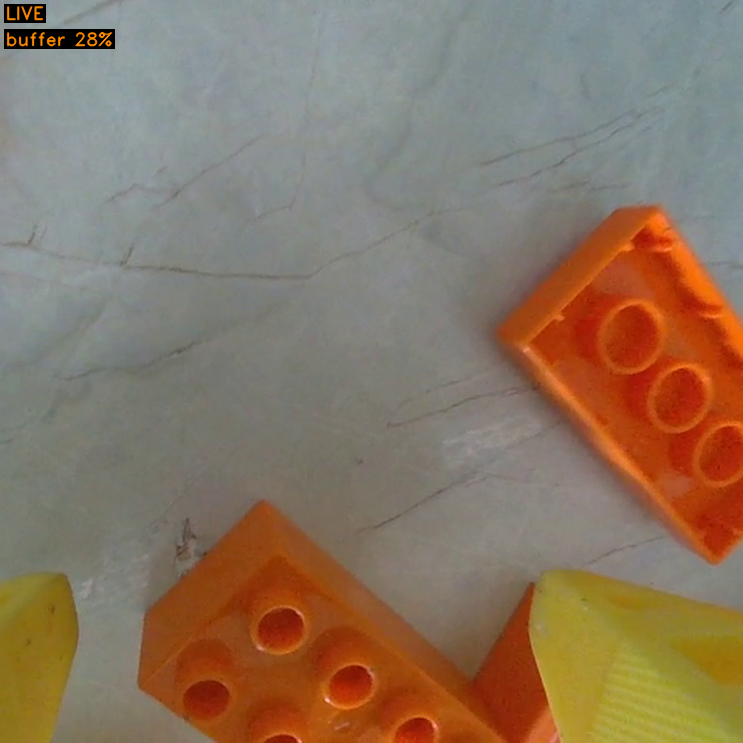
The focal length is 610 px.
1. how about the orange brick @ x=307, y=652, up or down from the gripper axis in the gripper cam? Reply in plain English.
To face the orange brick @ x=307, y=652 head-on, the arm should shift in its camera frame down.
